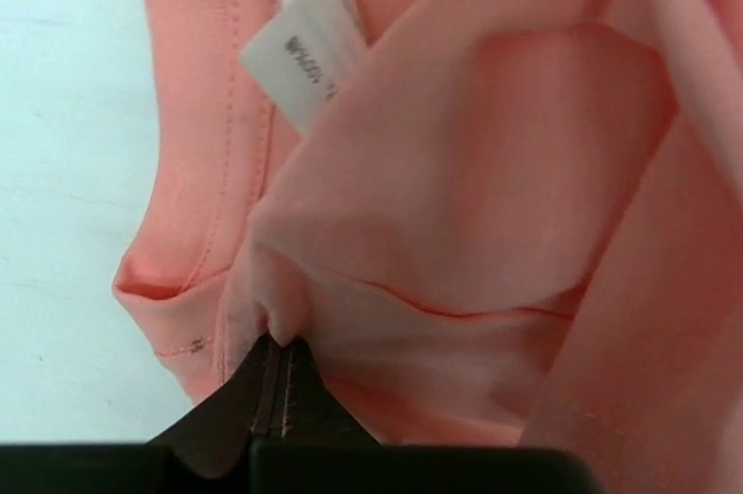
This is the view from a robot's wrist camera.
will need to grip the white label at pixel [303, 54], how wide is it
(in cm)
About 2.4 cm.

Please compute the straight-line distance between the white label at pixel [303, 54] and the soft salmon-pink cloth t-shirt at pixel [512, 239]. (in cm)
It's about 5.7 cm.

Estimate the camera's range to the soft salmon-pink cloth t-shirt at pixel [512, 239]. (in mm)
Estimated at 118 mm.

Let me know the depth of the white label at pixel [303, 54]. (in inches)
About 4.2 in.

